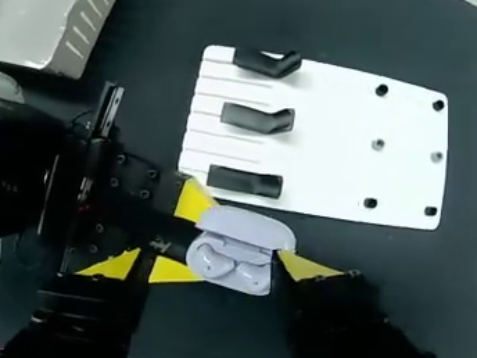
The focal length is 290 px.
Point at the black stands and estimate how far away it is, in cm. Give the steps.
Location: (258, 117)
Edges: (220, 115), (293, 123)
Size in the image = √((293 - 220)² + (123 - 115)²) = 73 px
Physical size ≈ 6.9 cm
Distance from the camera = focal length · physical size / size in the image = 290 · 6.9 / 73 = 27.4 cm
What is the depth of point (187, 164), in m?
0.30
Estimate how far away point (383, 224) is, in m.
0.26
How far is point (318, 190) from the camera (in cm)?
27.5
